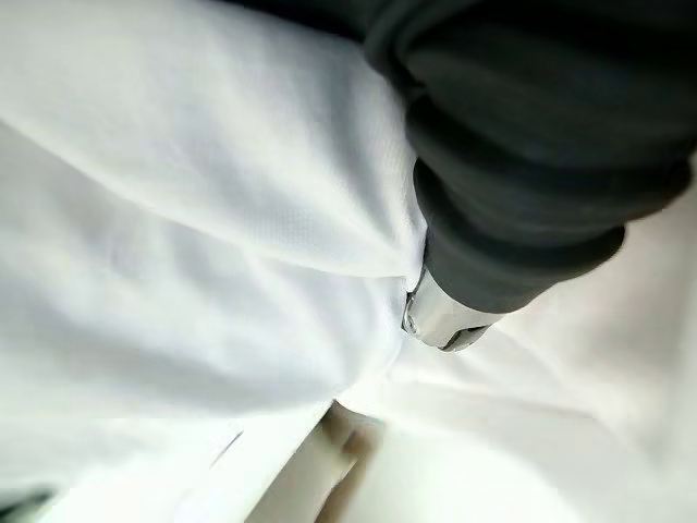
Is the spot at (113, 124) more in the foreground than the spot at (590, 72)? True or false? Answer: false
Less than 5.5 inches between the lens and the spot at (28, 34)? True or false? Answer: true
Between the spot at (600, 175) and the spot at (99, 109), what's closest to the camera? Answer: the spot at (600, 175)
